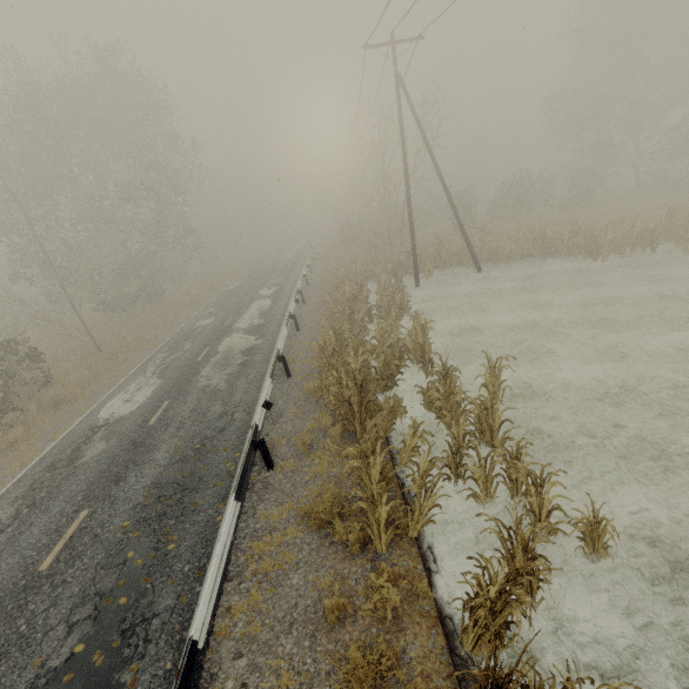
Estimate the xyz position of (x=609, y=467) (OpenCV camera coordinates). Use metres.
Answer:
(5.57, 2.57, 7.86)

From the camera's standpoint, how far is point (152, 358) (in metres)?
19.5

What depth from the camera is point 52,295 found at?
30.1 m

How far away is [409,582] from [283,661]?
2.12 metres

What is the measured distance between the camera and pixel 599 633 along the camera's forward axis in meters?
5.36

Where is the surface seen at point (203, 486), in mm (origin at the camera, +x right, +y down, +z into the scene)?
(-3313, 3331, 9103)

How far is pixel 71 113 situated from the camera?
24.0 meters

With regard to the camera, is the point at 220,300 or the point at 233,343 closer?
the point at 233,343

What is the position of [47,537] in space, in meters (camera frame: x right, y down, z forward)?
(-6.54, 4.25, 8.62)

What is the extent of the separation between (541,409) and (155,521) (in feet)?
31.9

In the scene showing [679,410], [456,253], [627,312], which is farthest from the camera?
[456,253]

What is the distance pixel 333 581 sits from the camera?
640 cm

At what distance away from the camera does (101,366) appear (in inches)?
783

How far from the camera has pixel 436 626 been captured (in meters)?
5.58

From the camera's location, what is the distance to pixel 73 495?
9876mm

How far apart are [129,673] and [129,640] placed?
0.52m

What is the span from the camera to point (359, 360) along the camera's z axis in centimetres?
1116

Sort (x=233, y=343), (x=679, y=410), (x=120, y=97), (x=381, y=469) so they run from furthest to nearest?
1. (x=120, y=97)
2. (x=233, y=343)
3. (x=679, y=410)
4. (x=381, y=469)

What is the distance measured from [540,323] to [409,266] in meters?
11.2

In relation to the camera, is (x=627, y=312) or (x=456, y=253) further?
(x=456, y=253)

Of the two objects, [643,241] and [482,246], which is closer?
[643,241]

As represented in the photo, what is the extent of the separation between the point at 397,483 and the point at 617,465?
463cm

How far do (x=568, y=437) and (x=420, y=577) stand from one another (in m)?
5.10
